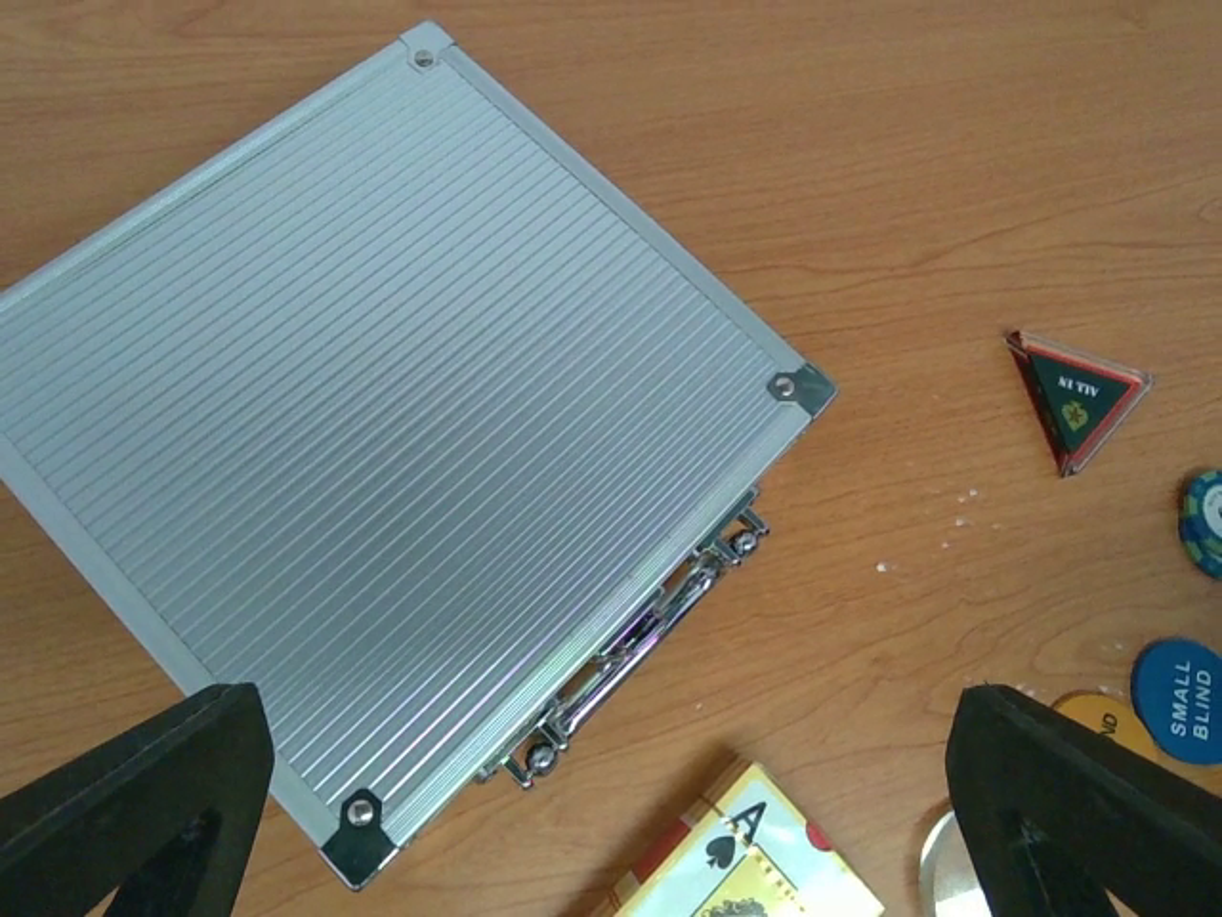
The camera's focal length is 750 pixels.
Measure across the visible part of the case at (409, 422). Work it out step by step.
True size: about 22.0 cm
Edges: (194, 170), (626, 677)
Size in pixels = sqrt((626 - 194)^2 + (677 - 170)^2) = 666 px
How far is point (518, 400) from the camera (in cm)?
23.1
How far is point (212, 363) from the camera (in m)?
0.224
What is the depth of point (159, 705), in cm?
25.6
